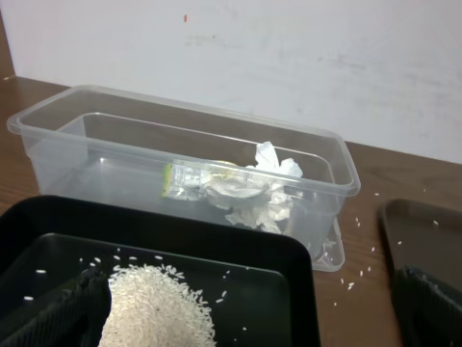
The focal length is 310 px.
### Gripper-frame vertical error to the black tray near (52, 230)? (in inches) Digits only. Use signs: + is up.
-4.3

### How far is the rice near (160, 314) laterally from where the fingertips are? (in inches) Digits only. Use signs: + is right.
-2.8

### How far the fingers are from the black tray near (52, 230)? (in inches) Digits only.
11.0

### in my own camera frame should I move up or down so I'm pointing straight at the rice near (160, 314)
down

